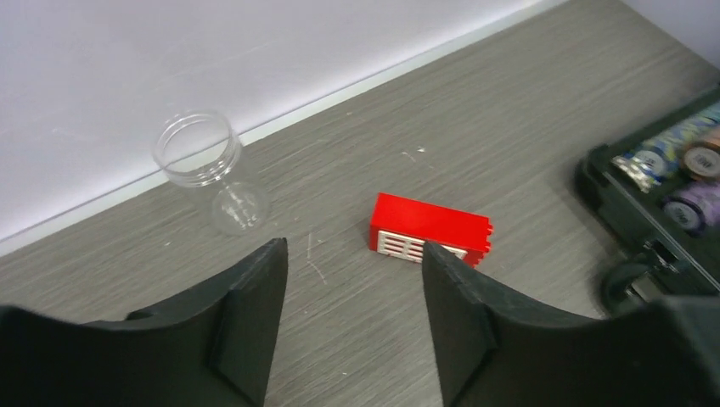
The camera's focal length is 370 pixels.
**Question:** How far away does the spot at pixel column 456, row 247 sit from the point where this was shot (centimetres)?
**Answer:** About 29.6 cm from the camera.

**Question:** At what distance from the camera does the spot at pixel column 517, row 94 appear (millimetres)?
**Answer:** I'd estimate 448 mm.

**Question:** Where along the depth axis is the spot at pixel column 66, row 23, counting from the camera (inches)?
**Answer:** The camera is 10.6 in from the spot at pixel column 66, row 23.

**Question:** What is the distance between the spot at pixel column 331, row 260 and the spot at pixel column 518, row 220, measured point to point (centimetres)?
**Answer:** Around 19.3 cm, point to point.

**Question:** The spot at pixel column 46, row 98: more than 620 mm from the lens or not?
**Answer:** No

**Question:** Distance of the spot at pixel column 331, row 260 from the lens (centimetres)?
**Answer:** Roughly 35.7 cm.

